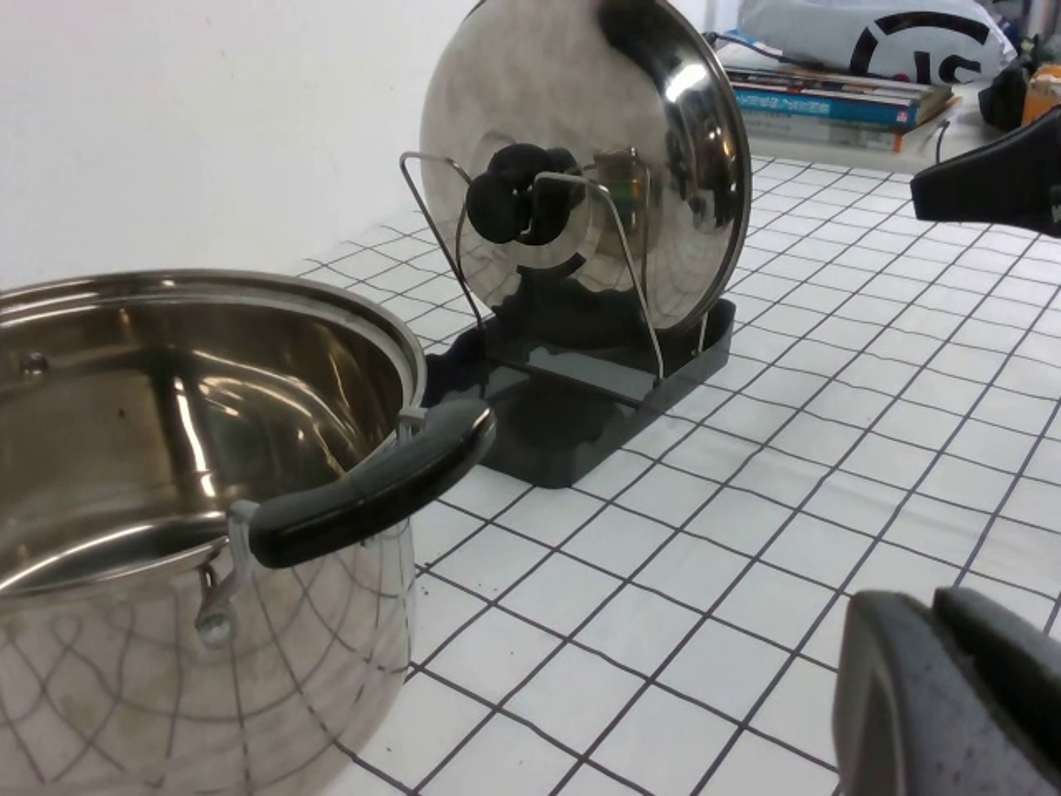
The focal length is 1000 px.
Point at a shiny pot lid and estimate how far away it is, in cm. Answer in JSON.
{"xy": [617, 95], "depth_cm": 49.7}
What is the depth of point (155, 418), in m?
0.458
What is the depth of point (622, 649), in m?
0.417
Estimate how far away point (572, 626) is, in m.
0.429
